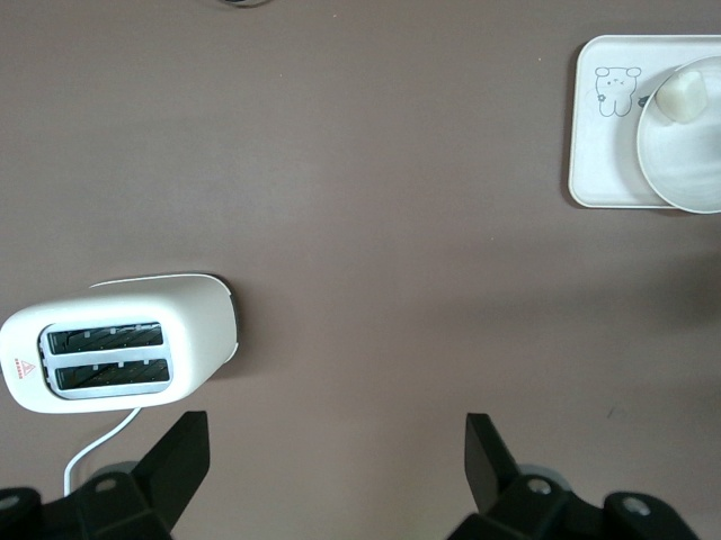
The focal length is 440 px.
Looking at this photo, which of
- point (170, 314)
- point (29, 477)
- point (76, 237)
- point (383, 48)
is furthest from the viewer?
point (29, 477)

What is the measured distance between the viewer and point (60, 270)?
24.31 inches

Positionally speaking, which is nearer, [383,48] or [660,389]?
[383,48]

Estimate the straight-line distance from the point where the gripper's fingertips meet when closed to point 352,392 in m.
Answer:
0.484

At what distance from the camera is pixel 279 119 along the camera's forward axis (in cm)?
58.6

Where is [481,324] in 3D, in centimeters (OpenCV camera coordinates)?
(16.7, 7.1, 62.0)

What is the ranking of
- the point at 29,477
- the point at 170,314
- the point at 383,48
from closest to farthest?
the point at 170,314 < the point at 383,48 < the point at 29,477

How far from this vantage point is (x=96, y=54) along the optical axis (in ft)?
1.893

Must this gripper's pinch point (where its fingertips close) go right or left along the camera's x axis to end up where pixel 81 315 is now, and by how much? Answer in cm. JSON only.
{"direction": "left", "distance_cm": 30.4}

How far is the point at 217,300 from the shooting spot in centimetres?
57.6

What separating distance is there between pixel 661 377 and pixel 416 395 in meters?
0.357

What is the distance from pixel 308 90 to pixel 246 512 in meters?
0.625

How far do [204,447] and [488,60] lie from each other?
1.928 feet

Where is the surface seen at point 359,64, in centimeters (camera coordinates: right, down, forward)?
(-0.5, -27.9, 57.5)

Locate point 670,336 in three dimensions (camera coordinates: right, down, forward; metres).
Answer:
(0.439, 0.089, 0.618)

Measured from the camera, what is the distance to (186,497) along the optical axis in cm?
13.4

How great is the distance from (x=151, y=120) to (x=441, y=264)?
442 millimetres

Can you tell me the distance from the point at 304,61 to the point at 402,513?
66.6 cm

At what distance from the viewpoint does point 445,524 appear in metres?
0.661

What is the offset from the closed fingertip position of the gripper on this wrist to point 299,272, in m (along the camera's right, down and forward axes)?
(-0.081, -0.065, 0.449)

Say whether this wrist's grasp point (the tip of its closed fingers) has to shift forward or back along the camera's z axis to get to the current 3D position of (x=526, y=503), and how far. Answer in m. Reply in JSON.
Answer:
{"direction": "back", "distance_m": 0.066}

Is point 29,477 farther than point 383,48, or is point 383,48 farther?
point 29,477

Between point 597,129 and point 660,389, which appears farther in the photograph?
point 660,389

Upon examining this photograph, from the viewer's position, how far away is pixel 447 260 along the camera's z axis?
608mm

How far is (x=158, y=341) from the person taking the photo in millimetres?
511

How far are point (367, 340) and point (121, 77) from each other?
1.611 ft

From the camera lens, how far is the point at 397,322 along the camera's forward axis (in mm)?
621
